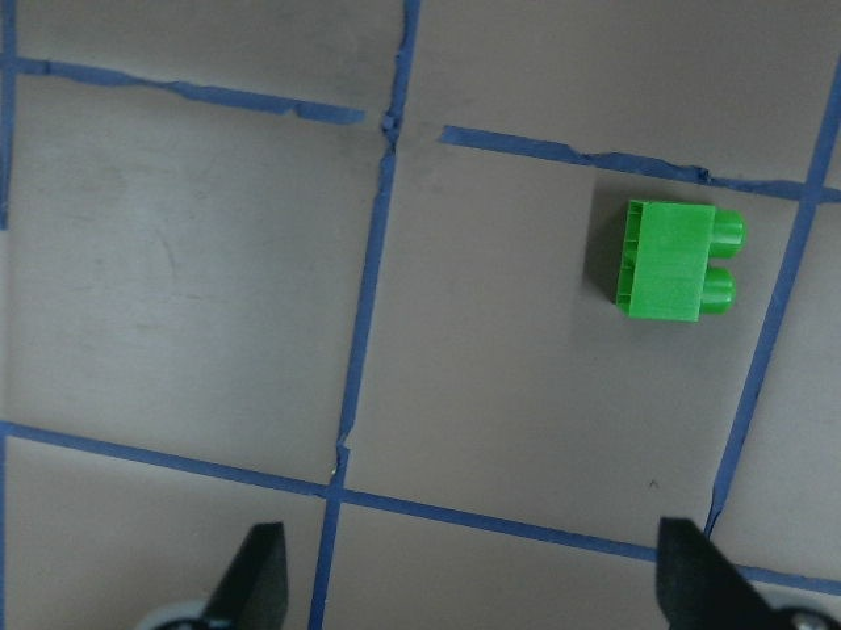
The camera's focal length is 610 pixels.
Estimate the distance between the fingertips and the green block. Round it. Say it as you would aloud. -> Eight inches.
